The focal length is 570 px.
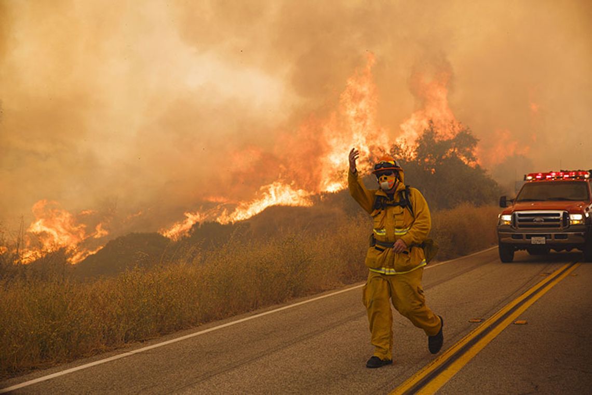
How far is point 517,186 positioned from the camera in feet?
61.5

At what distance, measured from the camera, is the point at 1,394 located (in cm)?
552

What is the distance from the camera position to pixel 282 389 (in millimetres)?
5172

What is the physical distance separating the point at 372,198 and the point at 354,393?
206cm

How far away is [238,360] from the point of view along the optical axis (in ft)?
20.8

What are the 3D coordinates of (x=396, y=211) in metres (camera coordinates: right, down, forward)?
(1.04, 0.14, 5.91)

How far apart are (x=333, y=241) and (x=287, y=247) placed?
3139 mm

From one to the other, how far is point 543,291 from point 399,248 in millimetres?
6031

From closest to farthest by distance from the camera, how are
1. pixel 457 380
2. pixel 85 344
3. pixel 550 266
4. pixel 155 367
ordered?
pixel 457 380 < pixel 155 367 < pixel 85 344 < pixel 550 266

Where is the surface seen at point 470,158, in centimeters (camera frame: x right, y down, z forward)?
(1302, -293, 4256)

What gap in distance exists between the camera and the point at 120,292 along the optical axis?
9.02 meters

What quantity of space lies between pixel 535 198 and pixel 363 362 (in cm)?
1211

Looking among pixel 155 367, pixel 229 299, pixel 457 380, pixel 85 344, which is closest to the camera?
pixel 457 380

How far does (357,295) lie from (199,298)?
3131mm

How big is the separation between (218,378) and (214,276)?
4985 millimetres

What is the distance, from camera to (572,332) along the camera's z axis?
23.4ft

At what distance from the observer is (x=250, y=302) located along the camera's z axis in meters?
10.4

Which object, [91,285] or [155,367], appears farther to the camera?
[91,285]

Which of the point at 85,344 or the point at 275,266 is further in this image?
the point at 275,266

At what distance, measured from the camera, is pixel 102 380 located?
586cm

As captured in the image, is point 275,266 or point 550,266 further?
point 550,266

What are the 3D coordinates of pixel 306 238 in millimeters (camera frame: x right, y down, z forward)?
(277, 1131, 15602)

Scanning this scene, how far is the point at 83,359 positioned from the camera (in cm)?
688
